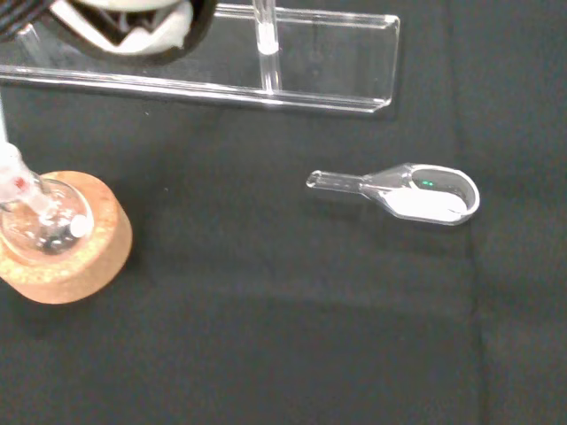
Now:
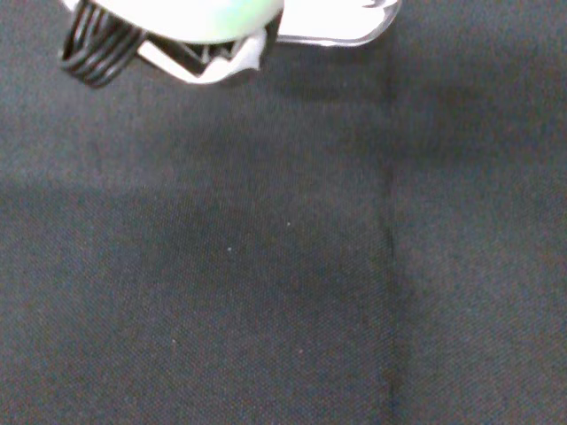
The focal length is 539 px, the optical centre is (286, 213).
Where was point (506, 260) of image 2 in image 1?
[535, 348]
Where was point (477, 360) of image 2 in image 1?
[524, 395]
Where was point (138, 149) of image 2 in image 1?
[344, 281]
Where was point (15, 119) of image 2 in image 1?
[275, 261]
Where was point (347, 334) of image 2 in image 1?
[464, 382]
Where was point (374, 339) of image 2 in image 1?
[477, 385]
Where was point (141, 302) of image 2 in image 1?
[364, 364]
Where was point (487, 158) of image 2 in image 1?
[524, 293]
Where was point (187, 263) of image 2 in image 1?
[382, 345]
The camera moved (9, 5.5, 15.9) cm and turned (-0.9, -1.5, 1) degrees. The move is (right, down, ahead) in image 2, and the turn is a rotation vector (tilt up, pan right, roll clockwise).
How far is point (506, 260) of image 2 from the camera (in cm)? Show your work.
Match in image 1: (535, 348)
Lens distortion: small
With the camera's turn undone = (535, 348) rotated by (0.9, 1.5, -1) degrees = (554, 336)
Disparity in y = 336 - 260 = 76 px
Pixels from centre = 336 - 213 = 123 px
Depth = (focal length × move down - pixels from centre × move ahead) / disparity = (539 × 5.5 - 123 × 15.9) / 76 = (2964.5 - 1955.7) / 76 = 1008.8 / 76 = 13.3 cm
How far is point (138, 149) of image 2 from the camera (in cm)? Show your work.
Match in image 1: (344, 281)
Lens distortion: small
With the camera's turn undone = (344, 281) rotated by (0.9, 1.5, -1) degrees = (359, 271)
Disparity in x = 359 - 138 = 221 px
Pixels from centre = 359 - 286 = 73 px
Depth = (focal length × move right - pixels from centre × move ahead) / disparity = (539 × 9 - 73 × 15.9) / 221 = (4851 - 1160.7) / 221 = 3690.3 / 221 = 16.7 cm
